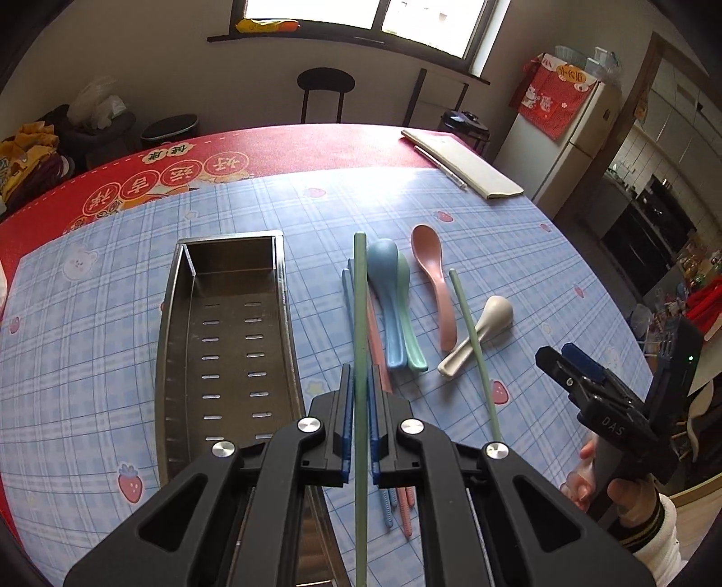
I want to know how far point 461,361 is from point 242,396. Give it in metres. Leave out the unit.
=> 0.183
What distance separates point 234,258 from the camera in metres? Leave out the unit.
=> 0.232
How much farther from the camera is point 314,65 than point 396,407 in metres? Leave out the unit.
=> 0.773
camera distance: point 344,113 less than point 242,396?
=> No
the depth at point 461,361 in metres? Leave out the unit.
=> 0.230
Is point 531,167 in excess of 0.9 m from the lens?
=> Yes
